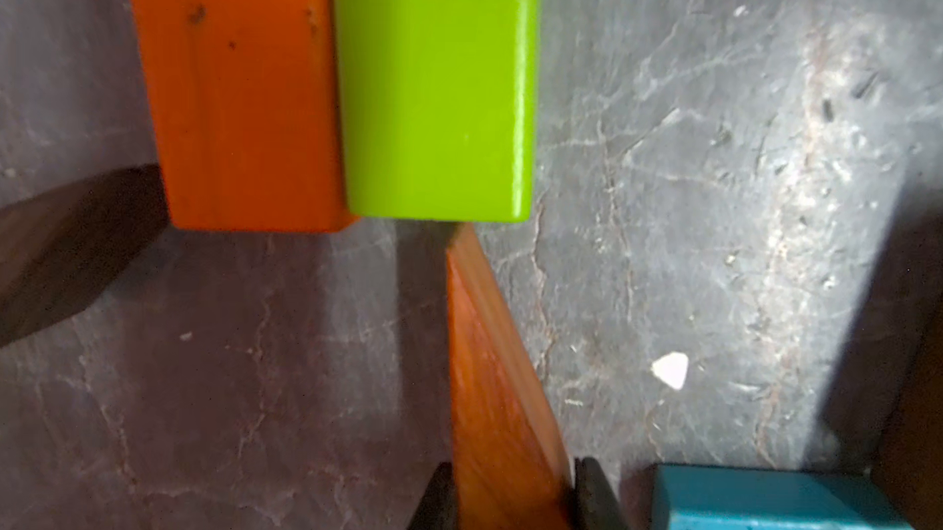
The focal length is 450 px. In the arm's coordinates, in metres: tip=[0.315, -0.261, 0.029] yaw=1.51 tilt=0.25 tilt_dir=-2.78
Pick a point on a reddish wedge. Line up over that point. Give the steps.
Reddish wedge: at (498, 421)
Spot straight below the gripper: (516, 484)
Gap right in the image: about -0.001 m
Gap up in the image: about 0.023 m
Image right, in the arm's axes = (cos(yaw), sin(yaw)) = (cos(1.51), sin(1.51)) = (0.061, 0.998)
Image up, in the arm's axes = (-sin(yaw), cos(yaw)) = (-0.998, 0.061)
Move = gap right * image right + gap up * image up = -0.001 * (0.061, 0.998) + 0.023 * (-0.998, 0.061) = (-0.023, 0.000) m
Target = tip + move = (0.315, -0.261) + (-0.023, 0.000) = (0.292, -0.261) m
Length of the move = sqrt((-0.023)^2 + 0.000^2) = 0.023 m
Lined up before moving (within 0.02 m)? 0.023 >= 0.02, so no
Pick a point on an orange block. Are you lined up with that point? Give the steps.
Orange block: at (234, 39)
Spot straight below the gripper: (516, 484)
Gap right in the image: about -0.040 m
Gap up in the image: about 0.082 m
Image right, in the arm's axes = (cos(yaw), sin(yaw)) = (cos(1.51), sin(1.51)) = (0.061, 0.998)
Image up, in the arm's axes = (-sin(yaw), cos(yaw)) = (-0.998, 0.061)
Move = gap right * image right + gap up * image up = -0.040 * (0.061, 0.998) + 0.082 * (-0.998, 0.061) = (-0.084, -0.035) m
Target = tip + move = (0.315, -0.261) + (-0.084, -0.035) = (0.231, -0.296) m
Length of the move = sqrt((-0.084)^2 + (-0.035)^2) = 0.091 m
Lined up (within 0.02 m)? 0.091 >= 0.02, so no
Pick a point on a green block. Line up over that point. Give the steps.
Green block: at (441, 33)
Spot straight below the gripper: (516, 484)
Gap right in the image: about -0.009 m
Gap up in the image: about 0.082 m
Image right, in the arm's axes = (cos(yaw), sin(yaw)) = (cos(1.51), sin(1.51)) = (0.061, 0.998)
Image up, in the arm's axes = (-sin(yaw), cos(yaw)) = (-0.998, 0.061)
Move = gap right * image right + gap up * image up = -0.009 * (0.061, 0.998) + 0.082 * (-0.998, 0.061) = (-0.082, -0.004) m
Target = tip + move = (0.315, -0.261) + (-0.082, -0.004) = (0.233, -0.265) m
Length of the move = sqrt((-0.082)^2 + (-0.004)^2) = 0.082 m
Lined up before moving (within 0.02 m)? 0.082 >= 0.02, so no
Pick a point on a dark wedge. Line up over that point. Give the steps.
Dark wedge: at (19, 261)
Spot straight below the gripper: (516, 484)
Gap right in the image: about -0.087 m
Gap up in the image: about 0.048 m
Image right, in the arm's axes = (cos(yaw), sin(yaw)) = (cos(1.51), sin(1.51)) = (0.061, 0.998)
Image up, in the arm's axes = (-sin(yaw), cos(yaw)) = (-0.998, 0.061)
Move = gap right * image right + gap up * image up = -0.087 * (0.061, 0.998) + 0.048 * (-0.998, 0.061) = (-0.053, -0.084) m
Target = tip + move = (0.315, -0.261) + (-0.053, -0.084) = (0.262, -0.345) m
Length of the move = sqrt((-0.053)^2 + (-0.084)^2) = 0.099 m
Lined up before moving (within 0.02 m)? 0.099 >= 0.02, so no
